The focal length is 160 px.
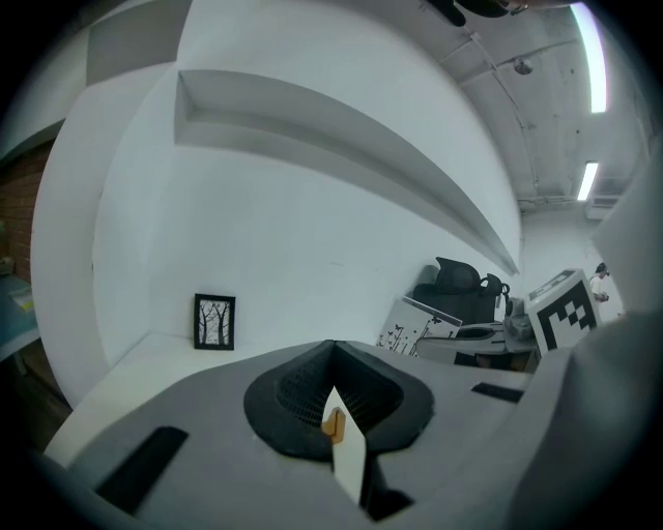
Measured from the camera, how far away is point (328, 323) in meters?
0.520

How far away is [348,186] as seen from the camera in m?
0.512

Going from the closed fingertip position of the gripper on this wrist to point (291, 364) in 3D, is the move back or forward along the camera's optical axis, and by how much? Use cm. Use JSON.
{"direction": "back", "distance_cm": 4.0}

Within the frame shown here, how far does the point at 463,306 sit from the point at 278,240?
0.971 metres

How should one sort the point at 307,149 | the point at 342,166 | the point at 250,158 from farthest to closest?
the point at 342,166 > the point at 307,149 > the point at 250,158

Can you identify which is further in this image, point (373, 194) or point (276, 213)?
point (373, 194)

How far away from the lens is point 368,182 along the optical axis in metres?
0.544

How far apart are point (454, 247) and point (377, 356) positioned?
1.079 meters

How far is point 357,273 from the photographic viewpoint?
0.554m

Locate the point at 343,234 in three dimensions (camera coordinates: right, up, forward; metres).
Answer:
(0.037, 0.100, 0.519)

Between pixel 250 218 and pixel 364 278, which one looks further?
pixel 364 278

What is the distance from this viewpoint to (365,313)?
58.0cm

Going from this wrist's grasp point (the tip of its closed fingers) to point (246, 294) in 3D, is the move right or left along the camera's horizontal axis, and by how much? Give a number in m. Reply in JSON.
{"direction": "left", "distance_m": 0.253}

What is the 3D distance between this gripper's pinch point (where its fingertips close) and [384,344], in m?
0.130

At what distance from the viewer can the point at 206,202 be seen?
34.2cm

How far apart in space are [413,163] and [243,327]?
83.1cm

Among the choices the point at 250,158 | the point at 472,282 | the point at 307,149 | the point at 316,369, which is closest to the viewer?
the point at 316,369

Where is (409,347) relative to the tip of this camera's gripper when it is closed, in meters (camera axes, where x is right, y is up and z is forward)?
(0.094, -0.056, 0.070)

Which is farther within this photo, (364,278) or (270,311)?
(364,278)

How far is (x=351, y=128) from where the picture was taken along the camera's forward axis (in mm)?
407

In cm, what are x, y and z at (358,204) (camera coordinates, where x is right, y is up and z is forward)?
(9.5, 21.4, 53.4)

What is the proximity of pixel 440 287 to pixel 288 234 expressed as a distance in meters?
0.683

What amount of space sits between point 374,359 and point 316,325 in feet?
1.503

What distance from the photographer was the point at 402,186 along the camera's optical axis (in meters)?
0.618

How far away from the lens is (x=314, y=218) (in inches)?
18.66

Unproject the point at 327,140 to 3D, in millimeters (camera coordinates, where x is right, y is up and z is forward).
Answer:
(-16, 433, 461)

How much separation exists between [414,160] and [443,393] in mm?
694
